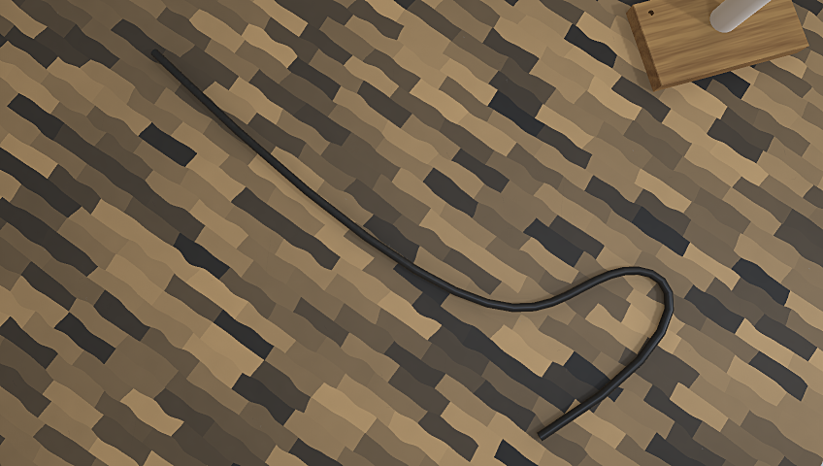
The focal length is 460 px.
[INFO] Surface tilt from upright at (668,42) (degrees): 90
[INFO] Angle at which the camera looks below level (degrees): 84
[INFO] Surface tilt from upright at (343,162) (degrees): 90
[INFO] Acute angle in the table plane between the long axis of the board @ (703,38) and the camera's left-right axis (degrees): 16
